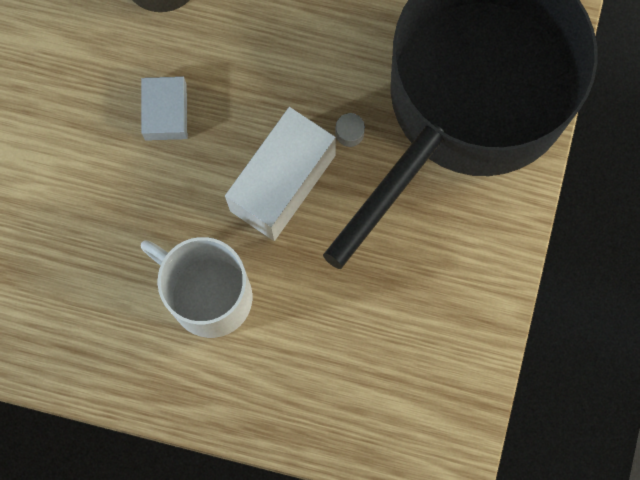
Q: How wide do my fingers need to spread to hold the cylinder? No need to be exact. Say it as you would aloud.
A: Three centimetres.
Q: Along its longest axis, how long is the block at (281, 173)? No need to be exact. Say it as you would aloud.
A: Twelve centimetres.
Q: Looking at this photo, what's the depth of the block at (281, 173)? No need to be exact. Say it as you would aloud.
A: One hundred twenty-nine centimetres.
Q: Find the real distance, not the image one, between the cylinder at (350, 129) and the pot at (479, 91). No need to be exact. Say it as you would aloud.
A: Fifteen centimetres.
